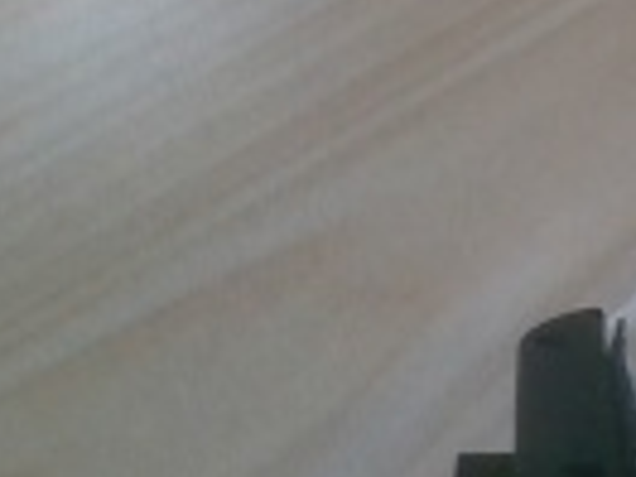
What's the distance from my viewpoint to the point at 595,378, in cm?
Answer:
8.6cm
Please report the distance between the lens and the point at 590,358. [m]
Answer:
0.090m
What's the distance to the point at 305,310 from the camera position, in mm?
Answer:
143mm
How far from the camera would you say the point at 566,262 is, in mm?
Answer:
142mm
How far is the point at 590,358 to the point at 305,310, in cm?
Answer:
5.8cm
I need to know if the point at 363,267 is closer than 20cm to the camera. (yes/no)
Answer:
Yes
